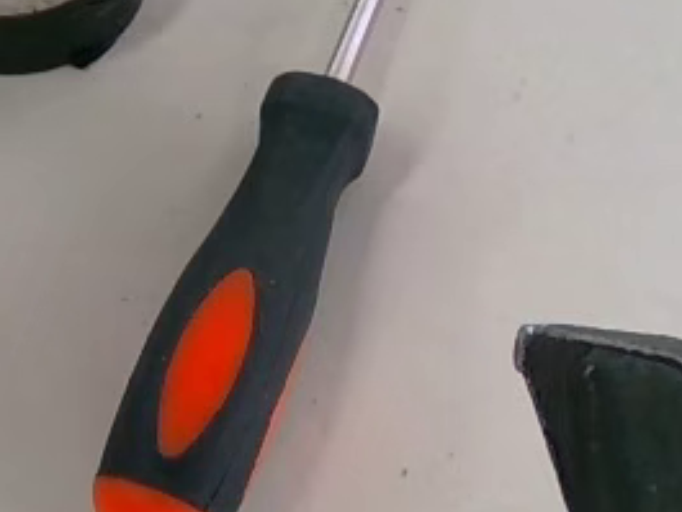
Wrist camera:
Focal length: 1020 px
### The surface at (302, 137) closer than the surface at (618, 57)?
yes

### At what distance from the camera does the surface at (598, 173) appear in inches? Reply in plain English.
Relative to the camera, the surface at (598, 173) sits at a depth of 8.6 in.

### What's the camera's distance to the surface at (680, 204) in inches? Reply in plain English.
In this image, the depth of the surface at (680, 204) is roughly 8.6 in.

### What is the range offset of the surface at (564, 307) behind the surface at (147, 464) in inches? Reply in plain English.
Along the optical axis, the surface at (564, 307) is offset behind the surface at (147, 464) by 1.9 in.

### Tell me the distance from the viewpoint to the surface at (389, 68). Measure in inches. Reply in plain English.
Looking through the camera, the surface at (389, 68) is about 9.0 in away.

